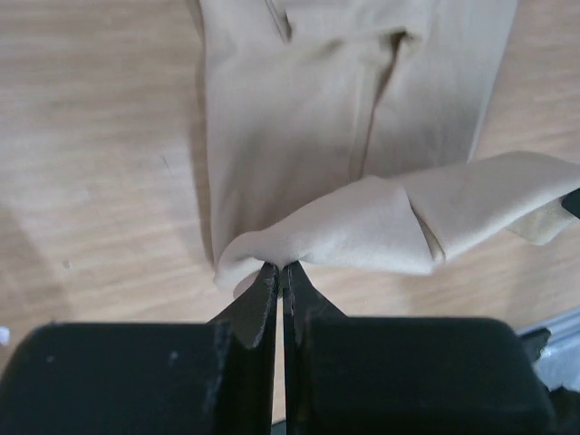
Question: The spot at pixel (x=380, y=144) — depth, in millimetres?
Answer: Around 269 millimetres

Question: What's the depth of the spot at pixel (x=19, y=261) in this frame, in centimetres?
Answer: Around 22.4 centimetres

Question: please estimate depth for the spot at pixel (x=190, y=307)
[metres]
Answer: Around 0.286 metres

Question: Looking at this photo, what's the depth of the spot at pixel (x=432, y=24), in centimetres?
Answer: Around 23.4 centimetres

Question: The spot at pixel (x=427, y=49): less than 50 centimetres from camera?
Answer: Yes

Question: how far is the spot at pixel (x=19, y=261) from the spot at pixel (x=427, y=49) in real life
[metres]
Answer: Around 0.303 metres

